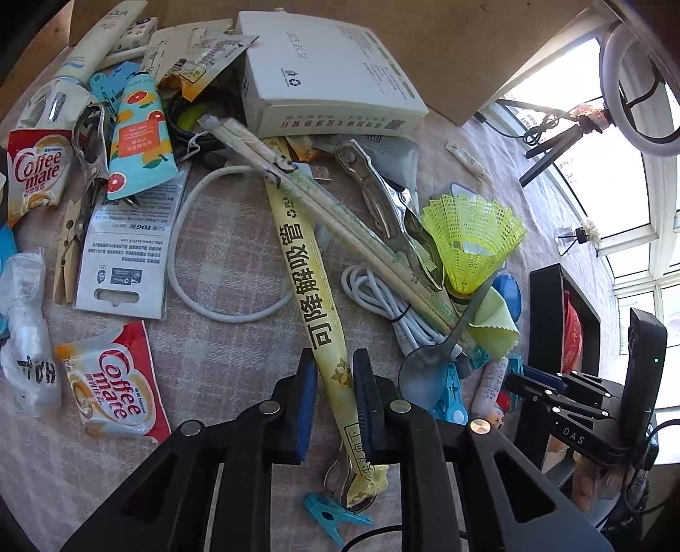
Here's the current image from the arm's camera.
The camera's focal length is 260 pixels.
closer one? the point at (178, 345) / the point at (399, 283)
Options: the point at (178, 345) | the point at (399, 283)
the point at (178, 345)
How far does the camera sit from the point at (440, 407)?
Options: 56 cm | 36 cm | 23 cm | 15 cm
15 cm
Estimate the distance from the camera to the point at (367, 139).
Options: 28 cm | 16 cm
16 cm
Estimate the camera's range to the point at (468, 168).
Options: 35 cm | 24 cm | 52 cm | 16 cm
24 cm
